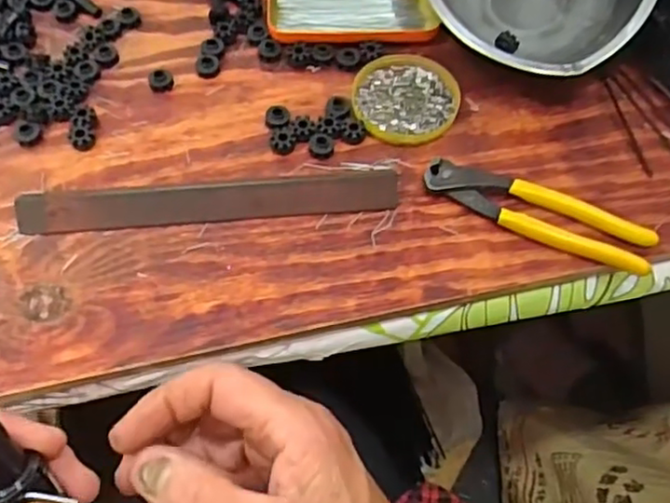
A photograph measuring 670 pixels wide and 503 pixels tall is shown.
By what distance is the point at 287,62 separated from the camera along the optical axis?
0.554 metres

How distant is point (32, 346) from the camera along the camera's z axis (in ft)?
1.400

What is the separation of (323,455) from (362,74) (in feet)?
1.200

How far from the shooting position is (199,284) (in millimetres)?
448

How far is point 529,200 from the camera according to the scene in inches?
18.93

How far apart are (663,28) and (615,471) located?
535mm

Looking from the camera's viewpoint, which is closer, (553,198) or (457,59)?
(553,198)

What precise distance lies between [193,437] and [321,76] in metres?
0.344

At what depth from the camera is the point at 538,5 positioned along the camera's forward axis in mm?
581

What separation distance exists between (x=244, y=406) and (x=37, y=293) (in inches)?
10.00

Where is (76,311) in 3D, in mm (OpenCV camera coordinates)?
(-171, 40, 440)

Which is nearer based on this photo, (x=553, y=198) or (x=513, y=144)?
(x=553, y=198)

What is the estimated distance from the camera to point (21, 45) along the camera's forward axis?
554 mm

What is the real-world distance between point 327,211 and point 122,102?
196mm

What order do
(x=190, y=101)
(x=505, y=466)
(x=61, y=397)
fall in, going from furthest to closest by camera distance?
(x=505, y=466), (x=190, y=101), (x=61, y=397)

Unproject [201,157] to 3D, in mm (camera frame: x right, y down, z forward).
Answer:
(-101, -71, 504)

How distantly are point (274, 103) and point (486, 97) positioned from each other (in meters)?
0.173

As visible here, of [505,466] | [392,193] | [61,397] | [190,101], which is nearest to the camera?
[61,397]

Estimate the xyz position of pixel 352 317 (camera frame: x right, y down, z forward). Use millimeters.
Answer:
(12, 44, 442)

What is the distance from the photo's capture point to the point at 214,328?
0.437m

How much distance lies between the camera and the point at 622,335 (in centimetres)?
113.4

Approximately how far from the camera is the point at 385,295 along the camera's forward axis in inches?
17.69
